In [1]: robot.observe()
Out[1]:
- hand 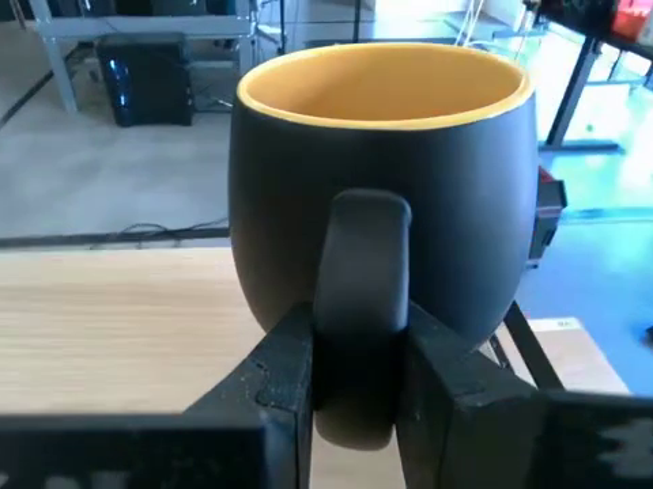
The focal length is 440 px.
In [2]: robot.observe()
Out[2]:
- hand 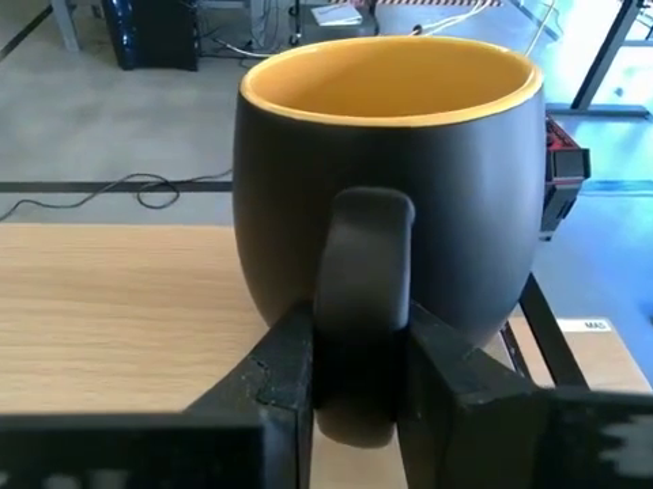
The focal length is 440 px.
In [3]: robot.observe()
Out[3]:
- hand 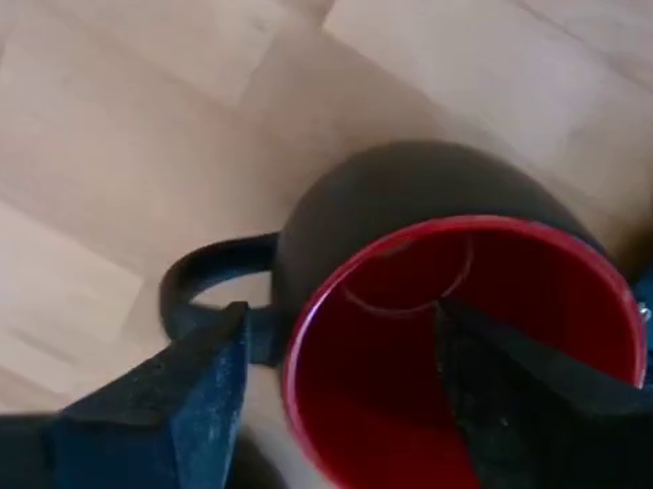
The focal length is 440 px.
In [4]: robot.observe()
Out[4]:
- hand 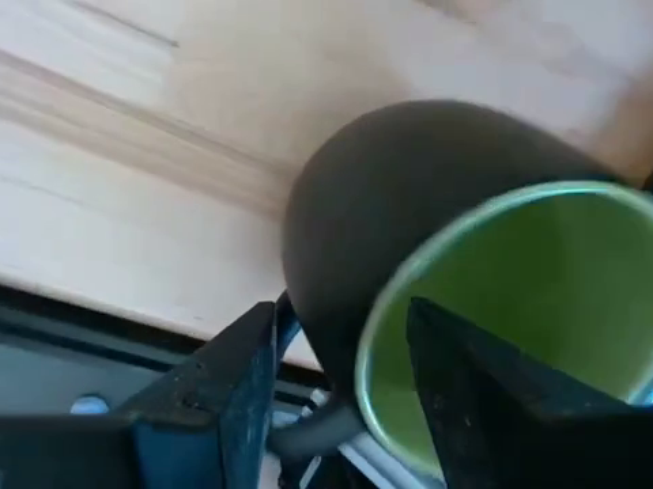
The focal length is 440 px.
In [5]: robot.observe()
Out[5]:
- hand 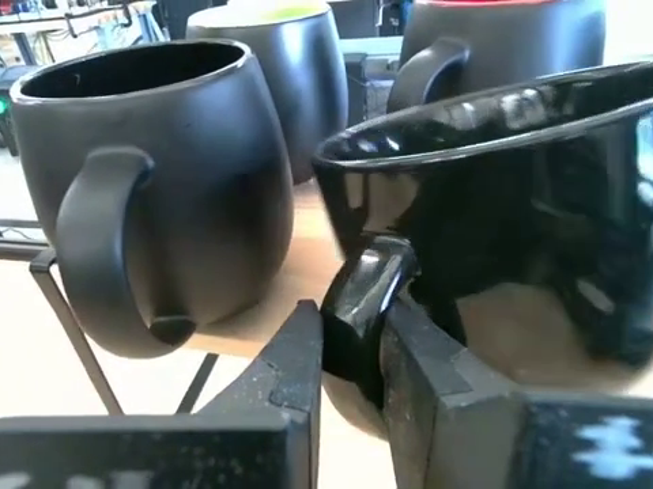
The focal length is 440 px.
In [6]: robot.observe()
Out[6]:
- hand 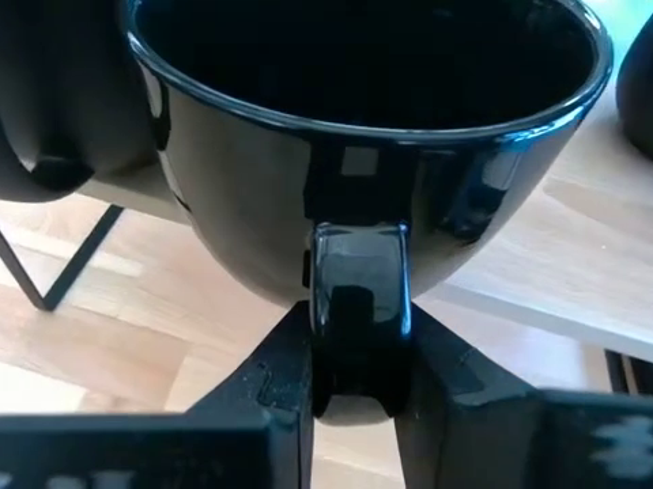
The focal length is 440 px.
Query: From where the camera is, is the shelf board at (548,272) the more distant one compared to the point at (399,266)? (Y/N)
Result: Y
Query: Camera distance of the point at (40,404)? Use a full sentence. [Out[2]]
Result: From the lens, the point at (40,404) is about 16 centimetres away.
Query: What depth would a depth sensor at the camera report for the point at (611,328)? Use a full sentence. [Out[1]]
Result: Relative to the camera, the point at (611,328) sits at a depth of 162 centimetres.
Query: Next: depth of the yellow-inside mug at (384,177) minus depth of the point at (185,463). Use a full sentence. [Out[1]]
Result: Depth-wise, the yellow-inside mug at (384,177) exceeds the point at (185,463) by 7 centimetres.
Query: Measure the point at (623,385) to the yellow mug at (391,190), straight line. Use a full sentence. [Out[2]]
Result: The point at (623,385) and the yellow mug at (391,190) are 34 centimetres apart.
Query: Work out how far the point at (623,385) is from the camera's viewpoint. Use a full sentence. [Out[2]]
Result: The point at (623,385) is at a depth of 34 centimetres.
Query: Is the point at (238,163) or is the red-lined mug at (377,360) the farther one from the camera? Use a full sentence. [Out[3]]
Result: Comparing the red-lined mug at (377,360) and the point at (238,163), the more distant object is the point at (238,163).
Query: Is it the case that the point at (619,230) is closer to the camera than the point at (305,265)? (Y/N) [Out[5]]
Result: Y
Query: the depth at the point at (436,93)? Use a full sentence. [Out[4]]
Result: From the lens, the point at (436,93) is about 18 centimetres away.
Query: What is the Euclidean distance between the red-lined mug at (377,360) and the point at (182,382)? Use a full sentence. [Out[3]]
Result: The real-world distance between the red-lined mug at (377,360) and the point at (182,382) is approximately 11 centimetres.
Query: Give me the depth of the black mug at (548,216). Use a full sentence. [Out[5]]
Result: Looking through the camera, the black mug at (548,216) is about 10 centimetres away.
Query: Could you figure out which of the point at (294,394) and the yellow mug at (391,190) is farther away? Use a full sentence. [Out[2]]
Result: Of the point at (294,394) and the yellow mug at (391,190), the camera is farther from the yellow mug at (391,190).
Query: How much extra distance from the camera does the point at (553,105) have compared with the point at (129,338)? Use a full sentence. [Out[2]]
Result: Relative to the camera, the point at (553,105) is deeper than the point at (129,338) by 231 centimetres.
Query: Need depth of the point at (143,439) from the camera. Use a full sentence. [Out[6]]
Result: The range from the camera to the point at (143,439) is 3 centimetres.
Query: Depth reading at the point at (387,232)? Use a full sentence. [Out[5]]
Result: Judging by eye, the point at (387,232) is 11 centimetres from the camera.
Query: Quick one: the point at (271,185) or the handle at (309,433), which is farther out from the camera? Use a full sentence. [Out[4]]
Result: Looking at the handle at (309,433) and the point at (271,185), the one further back is the point at (271,185).
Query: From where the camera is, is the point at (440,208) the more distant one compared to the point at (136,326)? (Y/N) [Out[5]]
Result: N
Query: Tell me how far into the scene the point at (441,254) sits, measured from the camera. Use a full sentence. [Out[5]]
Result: The point at (441,254) has a depth from the camera of 11 centimetres.
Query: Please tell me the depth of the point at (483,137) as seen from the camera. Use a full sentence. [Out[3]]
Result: The point at (483,137) has a depth from the camera of 19 centimetres.
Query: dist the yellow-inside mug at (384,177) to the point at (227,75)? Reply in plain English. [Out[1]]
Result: Straight-line distance, the yellow-inside mug at (384,177) to the point at (227,75): 365 centimetres.
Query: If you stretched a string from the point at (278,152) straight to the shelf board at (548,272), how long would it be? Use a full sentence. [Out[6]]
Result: From the point at (278,152) to the shelf board at (548,272) it is 15 centimetres.
